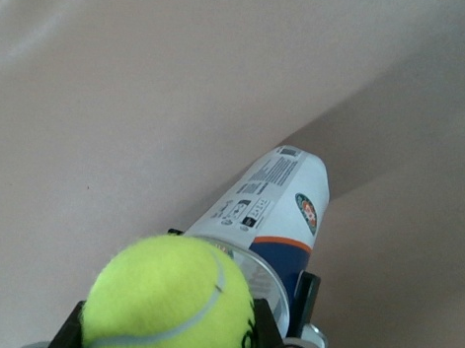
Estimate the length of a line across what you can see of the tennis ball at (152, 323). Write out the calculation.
Actual size ≈ 5.8 cm
Endpoints: (81, 323), (254, 323)
Size in the image = 254 − 81 = 173 px
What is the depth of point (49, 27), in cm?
40.0
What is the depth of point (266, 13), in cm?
33.3
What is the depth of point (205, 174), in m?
0.398
